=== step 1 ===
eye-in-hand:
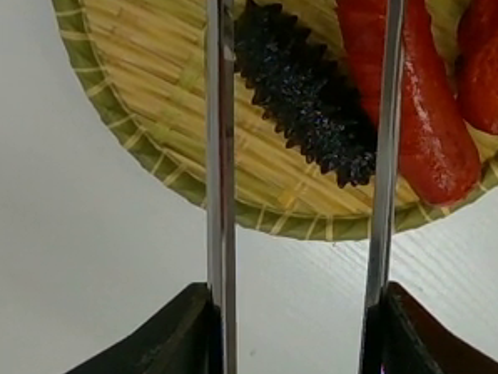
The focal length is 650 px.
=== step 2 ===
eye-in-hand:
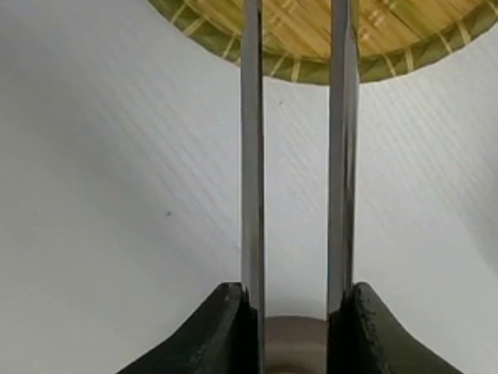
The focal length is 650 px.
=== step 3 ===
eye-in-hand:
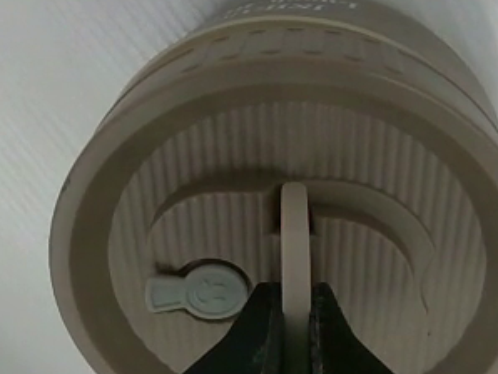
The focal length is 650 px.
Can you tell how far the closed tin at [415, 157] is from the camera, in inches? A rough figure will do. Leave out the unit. 5
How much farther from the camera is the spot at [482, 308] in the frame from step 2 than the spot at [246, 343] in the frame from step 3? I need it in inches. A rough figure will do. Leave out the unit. 9
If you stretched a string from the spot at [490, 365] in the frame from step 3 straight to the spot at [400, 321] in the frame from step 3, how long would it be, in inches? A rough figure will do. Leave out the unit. 1
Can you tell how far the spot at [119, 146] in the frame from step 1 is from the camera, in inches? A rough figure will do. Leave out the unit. 11
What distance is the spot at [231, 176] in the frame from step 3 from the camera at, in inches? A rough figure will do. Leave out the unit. 5
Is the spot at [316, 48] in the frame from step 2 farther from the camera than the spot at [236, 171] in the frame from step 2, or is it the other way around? spot at [236, 171] in the frame from step 2
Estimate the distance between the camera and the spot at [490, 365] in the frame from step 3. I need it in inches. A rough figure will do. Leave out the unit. 6
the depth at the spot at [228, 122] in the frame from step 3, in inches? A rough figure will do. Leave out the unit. 5
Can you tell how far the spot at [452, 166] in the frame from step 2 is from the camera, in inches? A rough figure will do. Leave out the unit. 11
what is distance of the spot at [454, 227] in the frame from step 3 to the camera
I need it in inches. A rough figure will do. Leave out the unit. 5
